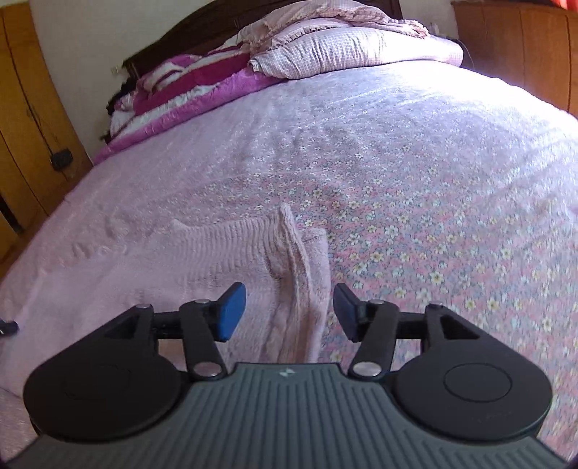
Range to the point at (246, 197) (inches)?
approximately 13.3 inches

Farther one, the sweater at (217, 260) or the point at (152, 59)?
the point at (152, 59)

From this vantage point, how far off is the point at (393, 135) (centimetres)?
approximately 38.6 centimetres

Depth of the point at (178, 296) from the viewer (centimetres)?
approximately 22.5 centimetres

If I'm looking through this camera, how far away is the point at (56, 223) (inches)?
approximately 25.0 inches

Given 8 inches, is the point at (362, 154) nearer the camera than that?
no

